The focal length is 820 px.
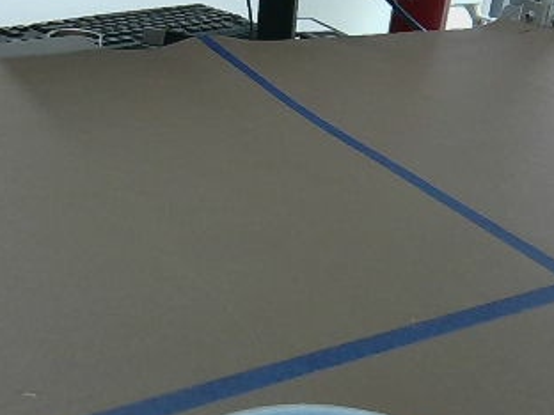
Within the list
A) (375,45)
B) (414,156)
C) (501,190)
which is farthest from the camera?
(375,45)

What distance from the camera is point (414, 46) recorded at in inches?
29.04

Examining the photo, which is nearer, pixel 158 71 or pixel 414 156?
pixel 414 156

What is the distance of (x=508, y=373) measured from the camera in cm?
31.0

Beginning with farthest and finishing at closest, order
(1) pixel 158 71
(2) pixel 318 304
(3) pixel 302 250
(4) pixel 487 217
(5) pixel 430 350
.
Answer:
(1) pixel 158 71 > (4) pixel 487 217 > (3) pixel 302 250 > (2) pixel 318 304 > (5) pixel 430 350

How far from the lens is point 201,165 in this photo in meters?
0.46

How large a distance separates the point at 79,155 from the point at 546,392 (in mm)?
275

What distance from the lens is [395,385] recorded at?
296mm

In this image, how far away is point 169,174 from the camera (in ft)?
1.45

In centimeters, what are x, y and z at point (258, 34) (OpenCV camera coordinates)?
(-1.8, -16.7, 79.0)

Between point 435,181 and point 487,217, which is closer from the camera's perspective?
point 487,217

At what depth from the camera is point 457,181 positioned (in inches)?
18.61

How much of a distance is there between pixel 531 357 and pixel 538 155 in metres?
0.23

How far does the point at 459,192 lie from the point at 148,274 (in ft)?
0.64

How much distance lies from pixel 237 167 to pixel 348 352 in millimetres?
174

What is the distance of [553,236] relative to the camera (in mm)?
420

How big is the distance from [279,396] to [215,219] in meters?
0.14

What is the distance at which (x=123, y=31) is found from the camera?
0.99 metres

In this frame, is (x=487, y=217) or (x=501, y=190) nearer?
(x=487, y=217)

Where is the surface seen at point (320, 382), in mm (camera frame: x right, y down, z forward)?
(15, 62, 293)

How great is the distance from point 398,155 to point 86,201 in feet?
0.65

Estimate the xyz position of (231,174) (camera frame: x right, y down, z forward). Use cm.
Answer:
(-2.5, -1.8, 45.1)

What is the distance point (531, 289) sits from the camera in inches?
14.52
